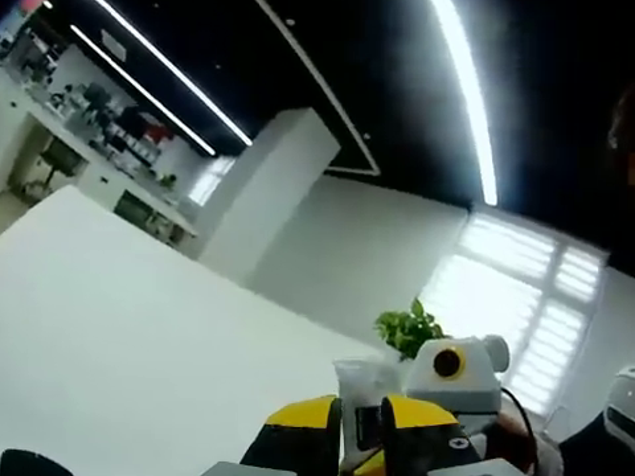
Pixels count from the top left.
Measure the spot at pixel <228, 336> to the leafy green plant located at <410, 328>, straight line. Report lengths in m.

0.86

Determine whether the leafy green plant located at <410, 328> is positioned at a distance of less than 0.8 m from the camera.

No.

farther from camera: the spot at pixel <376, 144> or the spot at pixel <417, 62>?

spot at pixel <376, 144>

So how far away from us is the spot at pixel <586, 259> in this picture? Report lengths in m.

1.85

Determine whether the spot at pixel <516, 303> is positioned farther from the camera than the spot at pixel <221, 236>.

No.

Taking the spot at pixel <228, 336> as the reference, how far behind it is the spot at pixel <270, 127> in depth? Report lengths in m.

2.77

